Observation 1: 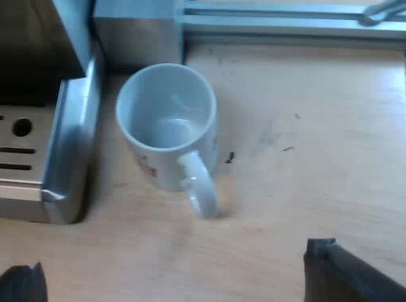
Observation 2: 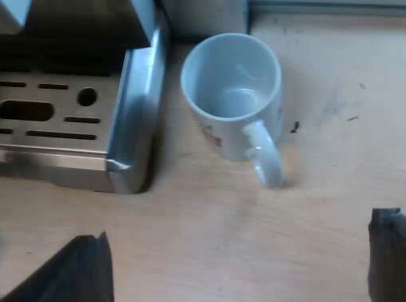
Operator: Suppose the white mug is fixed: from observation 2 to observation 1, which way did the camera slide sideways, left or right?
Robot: right
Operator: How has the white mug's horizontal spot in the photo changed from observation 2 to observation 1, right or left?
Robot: left
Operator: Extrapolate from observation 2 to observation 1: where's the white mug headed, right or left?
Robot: left
